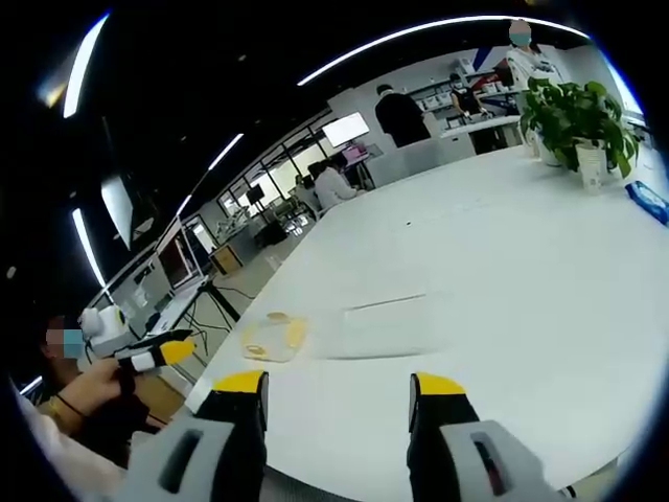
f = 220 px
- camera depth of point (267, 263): 3.4m.
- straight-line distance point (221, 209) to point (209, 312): 3.1m.
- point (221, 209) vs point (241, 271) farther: Point (221, 209).
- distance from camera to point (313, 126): 4.3m.
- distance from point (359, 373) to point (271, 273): 2.8m.
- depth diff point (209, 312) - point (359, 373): 2.7m.
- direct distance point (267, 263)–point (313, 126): 3.4m.
